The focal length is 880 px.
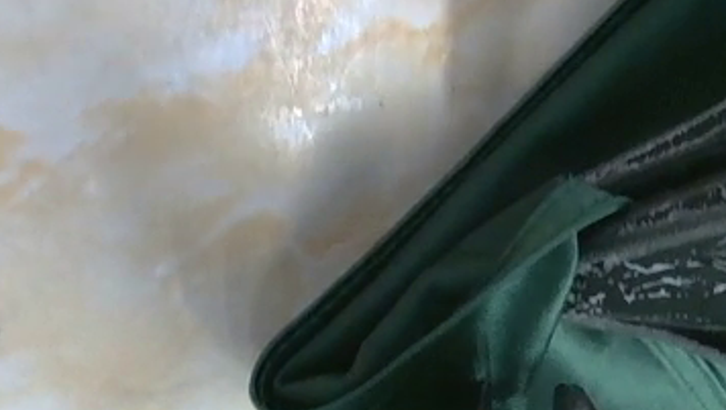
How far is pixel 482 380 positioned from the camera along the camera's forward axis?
14.5 centimetres

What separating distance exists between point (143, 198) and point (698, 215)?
0.08 metres

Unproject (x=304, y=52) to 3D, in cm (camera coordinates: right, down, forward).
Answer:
(-0.8, -2.2, 13.3)

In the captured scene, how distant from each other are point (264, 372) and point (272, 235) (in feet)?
0.07

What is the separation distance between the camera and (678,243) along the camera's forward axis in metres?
0.13

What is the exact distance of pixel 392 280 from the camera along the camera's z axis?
0.491 feet

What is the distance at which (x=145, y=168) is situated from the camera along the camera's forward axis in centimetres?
13.0

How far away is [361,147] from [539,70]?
0.114 feet

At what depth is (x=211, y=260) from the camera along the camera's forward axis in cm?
14.0

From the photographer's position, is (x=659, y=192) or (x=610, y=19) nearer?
(x=659, y=192)

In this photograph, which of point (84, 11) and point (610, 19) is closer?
point (84, 11)

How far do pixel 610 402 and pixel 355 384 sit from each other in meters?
0.07

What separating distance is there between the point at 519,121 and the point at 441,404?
0.166 ft

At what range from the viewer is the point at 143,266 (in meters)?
0.14

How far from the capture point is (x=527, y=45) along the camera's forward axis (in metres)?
0.15

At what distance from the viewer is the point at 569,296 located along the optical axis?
0.14m

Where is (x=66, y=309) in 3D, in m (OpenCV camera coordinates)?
(-0.041, 0.015, 0.132)

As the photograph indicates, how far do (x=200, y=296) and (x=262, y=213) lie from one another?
0.02 m

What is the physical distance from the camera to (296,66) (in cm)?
13.4

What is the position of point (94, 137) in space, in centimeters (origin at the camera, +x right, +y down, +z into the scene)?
(-3.4, -0.8, 12.5)
